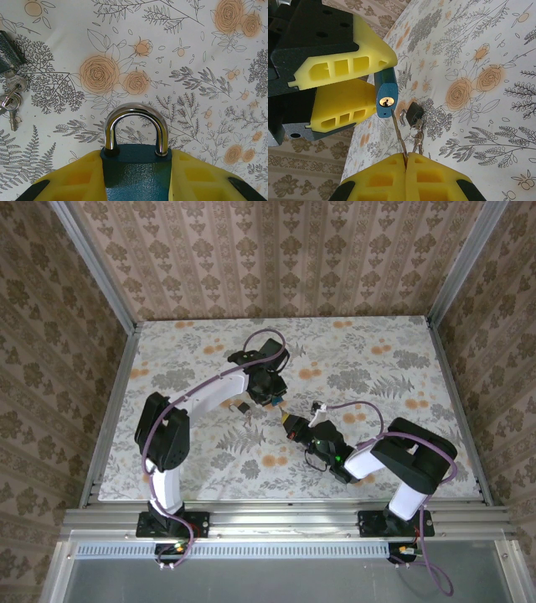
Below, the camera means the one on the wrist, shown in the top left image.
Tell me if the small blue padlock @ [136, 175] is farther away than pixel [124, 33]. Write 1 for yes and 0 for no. 0
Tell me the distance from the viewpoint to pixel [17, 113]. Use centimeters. 15.6
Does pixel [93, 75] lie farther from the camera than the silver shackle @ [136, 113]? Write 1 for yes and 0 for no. 1
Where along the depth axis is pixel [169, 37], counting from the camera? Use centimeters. 18.2
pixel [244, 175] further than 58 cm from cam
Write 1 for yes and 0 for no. 0
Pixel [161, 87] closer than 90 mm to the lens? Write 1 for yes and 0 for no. 0
